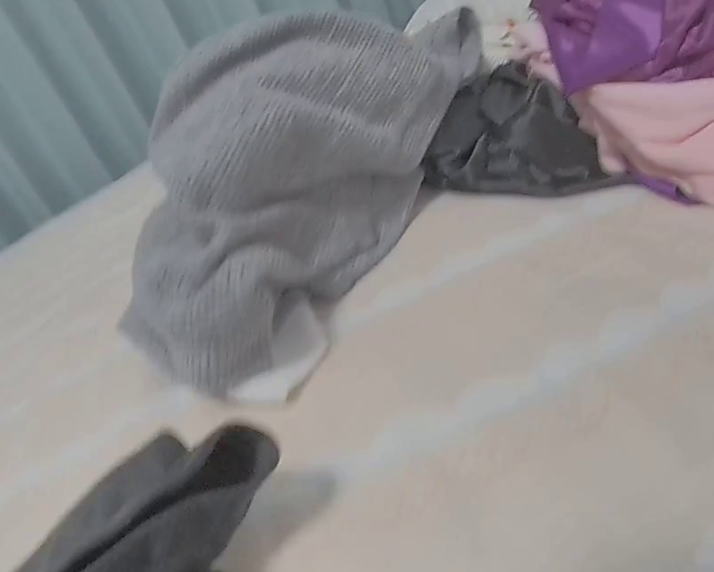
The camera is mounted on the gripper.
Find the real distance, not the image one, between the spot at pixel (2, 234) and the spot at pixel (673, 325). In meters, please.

That's roughly 1.586 m.

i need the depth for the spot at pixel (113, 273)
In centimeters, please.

Roughly 38.1 cm from the viewpoint.

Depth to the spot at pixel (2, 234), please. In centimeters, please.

The depth is 119.7 cm.

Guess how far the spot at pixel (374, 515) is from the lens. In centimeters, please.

That's 11.9 cm.

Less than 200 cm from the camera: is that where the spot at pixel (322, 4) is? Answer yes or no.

Yes.

